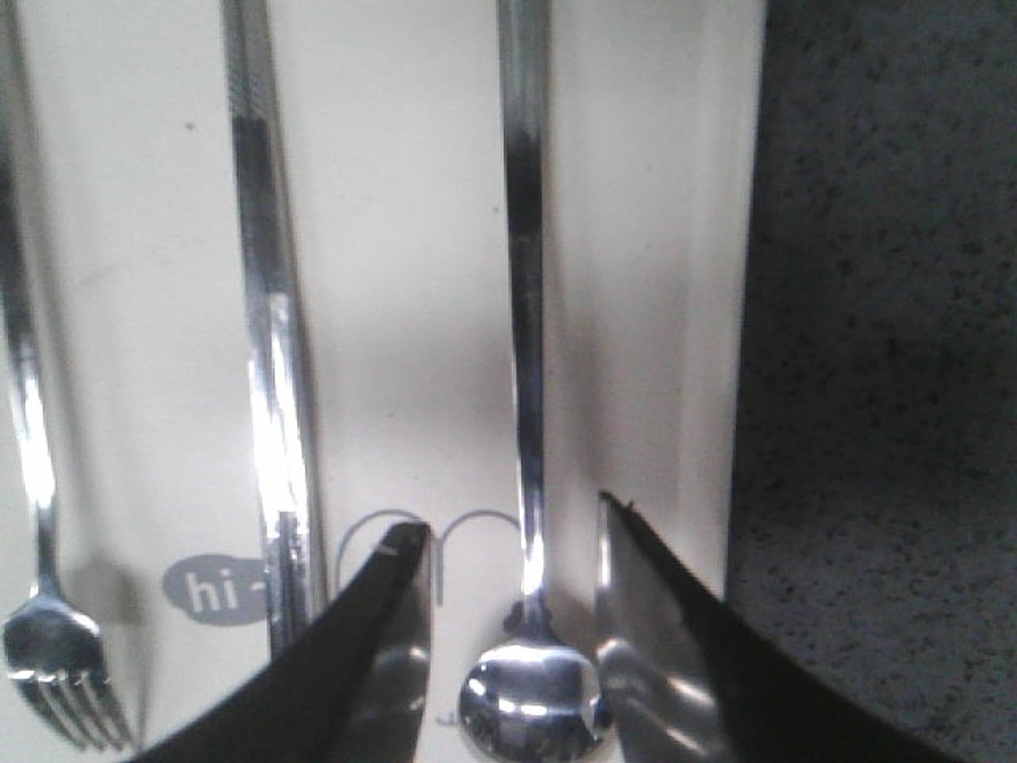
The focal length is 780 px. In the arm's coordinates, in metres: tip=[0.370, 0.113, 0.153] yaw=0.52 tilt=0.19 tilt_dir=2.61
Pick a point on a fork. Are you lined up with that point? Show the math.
Fork: at (51, 639)
Where the gripper would land: (544, 459)
Gap right in the picture: about -0.108 m
Gap up in the picture: about -0.036 m
Picture right, in the arm's axes = (cos(yaw), sin(yaw)) = (cos(0.52), sin(0.52)) = (0.868, 0.497)
Picture up, in the arm's axes = (-sin(yaw), cos(yaw)) = (-0.497, 0.868)
Move = gap right * picture right + gap up * picture up = -0.108 * (0.868, 0.497) + (-0.036) * (-0.497, 0.868) = (-0.076, -0.085) m
New position = tip + move = (0.370, 0.113) + (-0.076, -0.085) = (0.294, 0.028) m
Distance to move = sqrt((-0.076)^2 + (-0.085)^2) = 0.114 m
Lined up (within 0.02 m)? 0.114 >= 0.02, so no
